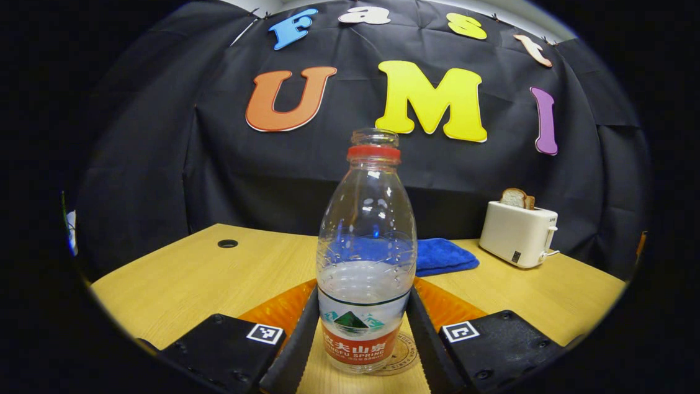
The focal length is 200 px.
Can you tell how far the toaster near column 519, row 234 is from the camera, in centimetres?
~32.6 centimetres

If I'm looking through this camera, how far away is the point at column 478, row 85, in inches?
~17.2 inches

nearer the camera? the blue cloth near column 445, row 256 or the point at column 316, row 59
the blue cloth near column 445, row 256

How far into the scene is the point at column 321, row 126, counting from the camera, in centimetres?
~52.2 centimetres

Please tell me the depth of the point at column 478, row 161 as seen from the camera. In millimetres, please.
~467 millimetres

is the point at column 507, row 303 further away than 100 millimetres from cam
yes

